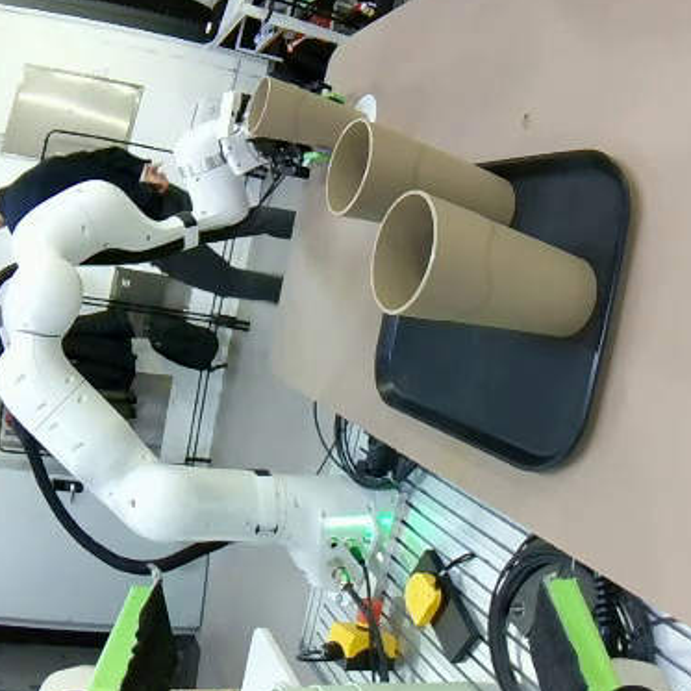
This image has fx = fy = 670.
Input: between the tan tumbler at (449, 263) and the black tray at (510, 393) which is further from camera
Output: black tray
Input: Jaw opening for the tan tumbler at (449, 263)? In inches, please. Leave out the unit.
Output: 2.8
Input: How far away does the cup at (288, 112) sit from the point where this was shot? In inches, please. Leave out the unit.
Output: 33.0
